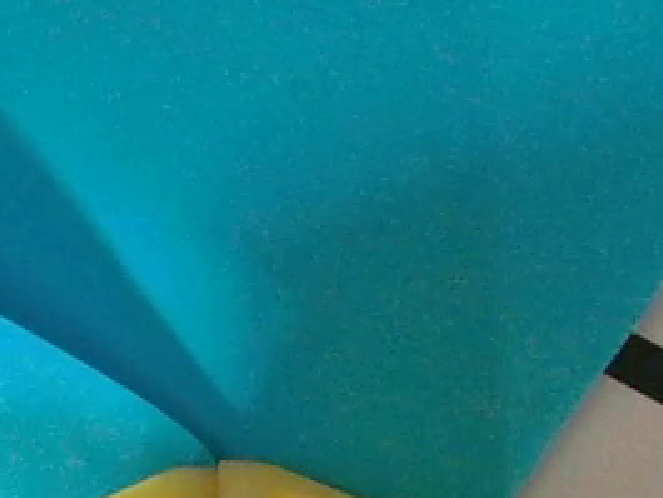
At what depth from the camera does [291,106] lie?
8.4 cm

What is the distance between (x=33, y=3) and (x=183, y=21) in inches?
0.69

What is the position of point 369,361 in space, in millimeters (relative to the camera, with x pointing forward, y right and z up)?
(86, 3, -9)

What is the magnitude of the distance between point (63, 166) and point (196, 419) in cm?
2.7

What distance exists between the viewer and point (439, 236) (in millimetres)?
81

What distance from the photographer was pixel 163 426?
0.310 ft

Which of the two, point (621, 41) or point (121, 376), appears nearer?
point (621, 41)

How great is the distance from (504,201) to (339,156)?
1.4 centimetres

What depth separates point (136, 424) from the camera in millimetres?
96

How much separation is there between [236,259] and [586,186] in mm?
31

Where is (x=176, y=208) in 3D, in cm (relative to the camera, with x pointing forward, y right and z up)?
(9.0, -1.4, 0.4)

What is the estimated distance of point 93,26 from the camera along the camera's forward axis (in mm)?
91

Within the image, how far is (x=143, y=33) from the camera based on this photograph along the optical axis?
8.9 cm

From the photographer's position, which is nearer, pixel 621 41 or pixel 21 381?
pixel 621 41

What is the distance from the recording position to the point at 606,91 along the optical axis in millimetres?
75

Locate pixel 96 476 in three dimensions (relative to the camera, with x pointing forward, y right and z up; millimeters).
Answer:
(98, -23, -23)

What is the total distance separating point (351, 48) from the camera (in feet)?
0.27

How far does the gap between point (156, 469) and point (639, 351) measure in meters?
0.04

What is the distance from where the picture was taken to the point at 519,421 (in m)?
0.08
